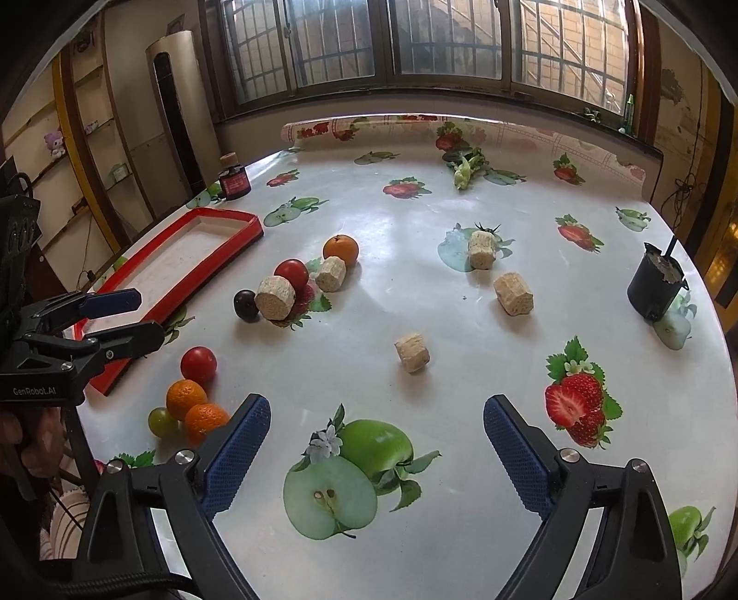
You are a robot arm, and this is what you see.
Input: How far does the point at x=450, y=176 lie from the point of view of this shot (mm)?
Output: roughly 437 mm
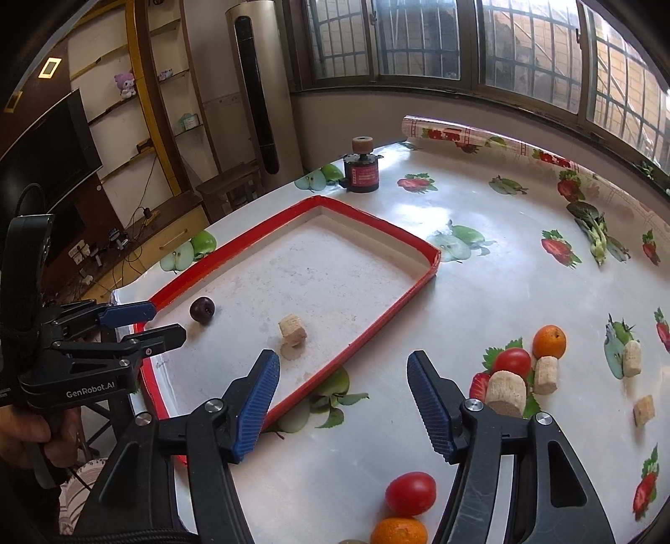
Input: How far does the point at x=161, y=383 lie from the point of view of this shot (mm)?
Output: roughly 199 mm
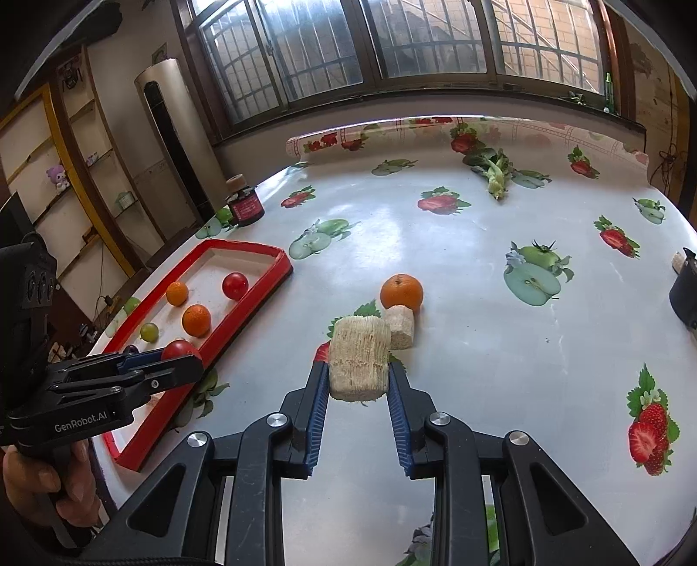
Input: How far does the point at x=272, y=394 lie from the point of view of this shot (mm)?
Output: roughly 202 mm
